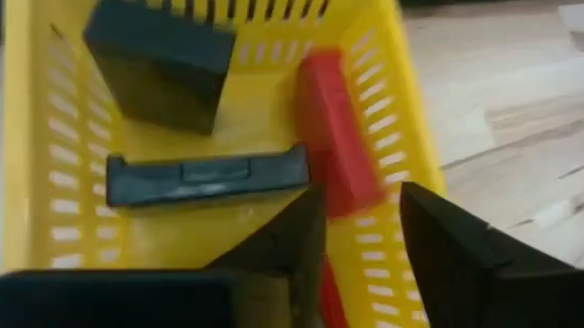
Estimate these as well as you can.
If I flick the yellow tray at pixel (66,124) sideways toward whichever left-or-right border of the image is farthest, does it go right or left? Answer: right
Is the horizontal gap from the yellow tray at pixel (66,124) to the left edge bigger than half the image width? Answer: no
